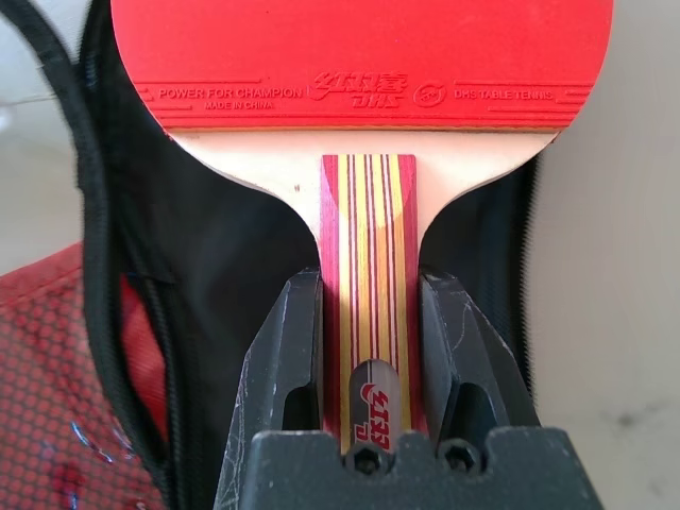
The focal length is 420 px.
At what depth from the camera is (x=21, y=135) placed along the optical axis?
0.540ft

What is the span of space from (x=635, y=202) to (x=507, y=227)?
4.7cm

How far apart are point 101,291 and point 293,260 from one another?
0.06 meters

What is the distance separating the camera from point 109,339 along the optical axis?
136 mm

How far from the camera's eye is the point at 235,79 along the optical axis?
0.10 meters

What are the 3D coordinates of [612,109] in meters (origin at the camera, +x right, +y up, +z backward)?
(0.104, 0.054, -0.156)

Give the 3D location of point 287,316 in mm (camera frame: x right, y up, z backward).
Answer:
(-10, -12, -85)

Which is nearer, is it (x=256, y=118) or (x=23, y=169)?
(x=256, y=118)

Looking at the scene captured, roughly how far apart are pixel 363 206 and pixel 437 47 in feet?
0.14

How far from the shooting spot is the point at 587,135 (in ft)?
0.51

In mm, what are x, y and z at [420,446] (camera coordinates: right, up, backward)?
(12, -28, -60)

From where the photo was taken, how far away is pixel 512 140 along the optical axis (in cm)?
10.7

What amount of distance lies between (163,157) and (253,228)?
0.04 m

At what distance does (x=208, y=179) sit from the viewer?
152 mm

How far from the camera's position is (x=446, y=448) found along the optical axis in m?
0.06

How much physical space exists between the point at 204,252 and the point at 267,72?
0.07m

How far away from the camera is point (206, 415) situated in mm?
136

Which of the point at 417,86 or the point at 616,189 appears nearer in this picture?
the point at 417,86

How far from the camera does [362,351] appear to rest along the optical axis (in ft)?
0.31

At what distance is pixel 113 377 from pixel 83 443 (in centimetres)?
2.4

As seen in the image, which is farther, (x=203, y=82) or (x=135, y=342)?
(x=135, y=342)
